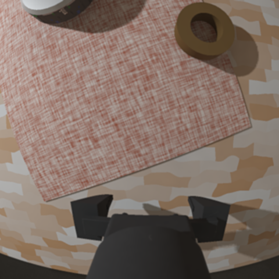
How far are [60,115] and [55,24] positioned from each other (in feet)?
0.335

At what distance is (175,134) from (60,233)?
0.634 ft

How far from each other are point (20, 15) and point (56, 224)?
269 mm

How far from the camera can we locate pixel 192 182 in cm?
18.8

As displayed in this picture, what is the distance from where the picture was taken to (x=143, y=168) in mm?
187

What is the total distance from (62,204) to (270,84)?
0.911 feet

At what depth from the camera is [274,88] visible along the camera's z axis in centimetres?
16.5

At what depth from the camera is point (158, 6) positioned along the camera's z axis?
6.19 inches

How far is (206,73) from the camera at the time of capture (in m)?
0.167

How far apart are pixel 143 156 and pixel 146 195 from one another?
0.044m

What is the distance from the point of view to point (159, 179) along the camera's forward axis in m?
0.189

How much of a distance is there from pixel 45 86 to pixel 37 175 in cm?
10.2

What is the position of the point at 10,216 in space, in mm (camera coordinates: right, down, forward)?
(-192, 111, 214)

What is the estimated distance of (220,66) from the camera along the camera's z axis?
0.165 metres

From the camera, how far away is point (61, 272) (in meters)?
1.251

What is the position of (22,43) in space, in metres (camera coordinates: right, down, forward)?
(-0.140, -0.112, 0.171)

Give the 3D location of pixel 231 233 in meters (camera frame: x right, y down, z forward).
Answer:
(0.116, 0.121, 0.198)

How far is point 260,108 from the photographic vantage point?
0.558 feet
